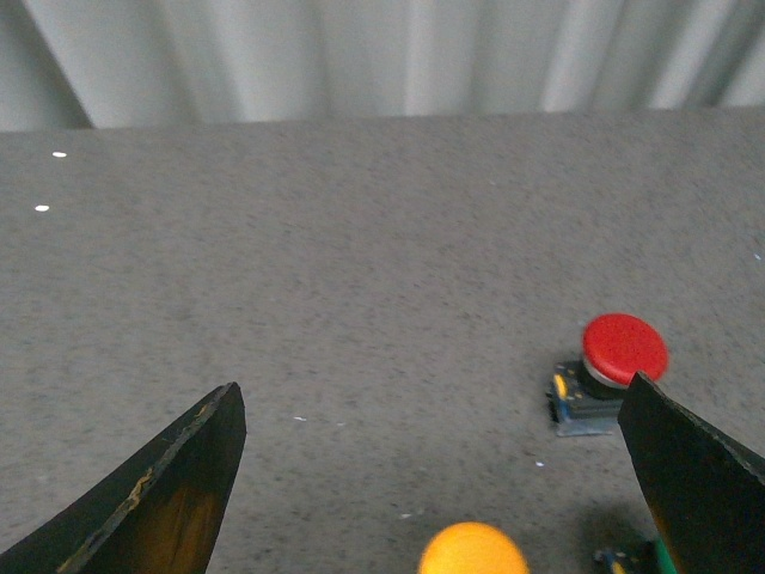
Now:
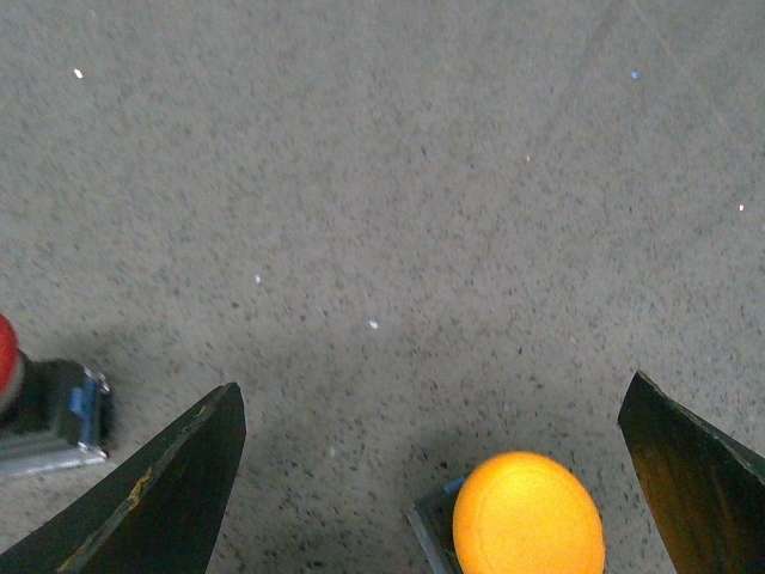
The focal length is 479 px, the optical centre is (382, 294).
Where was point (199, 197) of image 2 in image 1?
[603, 269]
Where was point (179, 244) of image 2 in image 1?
[603, 299]
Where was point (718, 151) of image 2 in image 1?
out of view
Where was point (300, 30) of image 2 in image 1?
[622, 152]
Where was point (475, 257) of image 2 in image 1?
out of view
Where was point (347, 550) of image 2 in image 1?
out of view
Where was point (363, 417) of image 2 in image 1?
out of view
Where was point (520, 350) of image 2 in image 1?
out of view
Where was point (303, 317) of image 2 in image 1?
[708, 354]
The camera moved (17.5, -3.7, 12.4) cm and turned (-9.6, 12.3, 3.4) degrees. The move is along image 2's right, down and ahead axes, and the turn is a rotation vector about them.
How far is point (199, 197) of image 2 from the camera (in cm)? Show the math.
Match in image 1: (603, 269)
Lens distortion: small
Corrected for the turn = (603, 269) rotated by (9.6, -12.3, -3.4) degrees = (487, 182)
Parallax in x = 487 - 199 = 288 px
Pixels from centre = 487 - 382 = 105 px
Depth = (focal length * move right - pixels from centre * move ahead) / parallax = (479 * 17.5 - 105 * 12.4) / 288 = (8382.5 - 1302) / 288 = 7080.5 / 288 = 24.6 cm
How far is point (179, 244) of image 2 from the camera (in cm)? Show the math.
Match in image 1: (603, 299)
Lens distortion: small
Corrected for the turn = (603, 299) rotated by (9.6, -12.3, -3.4) degrees = (488, 211)
Parallax in x = 488 - 179 = 309 px
Pixels from centre = 488 - 382 = 106 px
Depth = (focal length * move right - pixels from centre * move ahead) / parallax = (479 * 17.5 - 106 * 12.4) / 309 = (8382.5 - 1314.4) / 309 = 7068.1 / 309 = 22.9 cm
